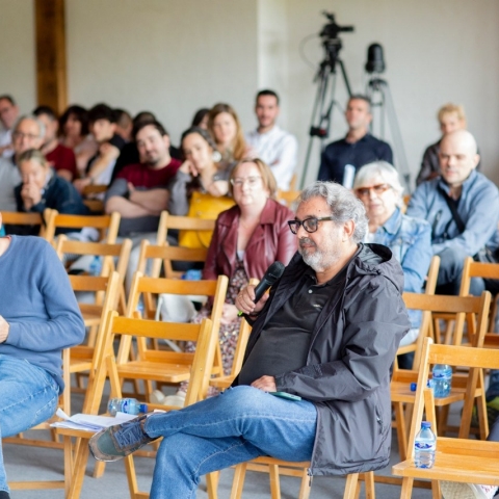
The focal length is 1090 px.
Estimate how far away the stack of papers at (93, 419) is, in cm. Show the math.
Opposite edges: (56, 412), (135, 417)
Real size ≈ 26.7 cm
Apparent size = √((135 − 56)² + (417 − 412)²) = 79 px
Distance from the camera = focal length × real size / apparent size = 1090 × 26.7 / 79 = 368.4 cm
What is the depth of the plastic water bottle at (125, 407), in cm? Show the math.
Opposite edges: (107, 406), (147, 406)
Real size ≈ 14.3 cm
Apparent size = 147 − 107 = 40 px
Distance from the camera = focal length × real size / apparent size = 1090 × 14.3 / 40 = 389.7 cm
